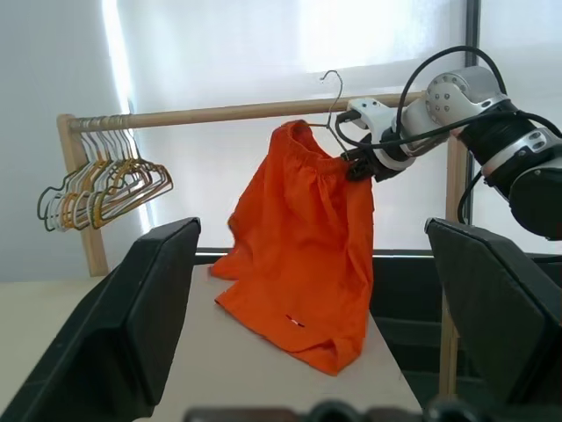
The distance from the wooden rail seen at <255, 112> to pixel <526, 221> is 50 cm.
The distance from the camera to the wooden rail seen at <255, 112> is 68 cm.
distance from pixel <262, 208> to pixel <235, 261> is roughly 11 cm
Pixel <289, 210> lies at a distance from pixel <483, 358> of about 52 cm.
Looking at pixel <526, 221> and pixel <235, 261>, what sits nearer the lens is pixel <526, 221>.
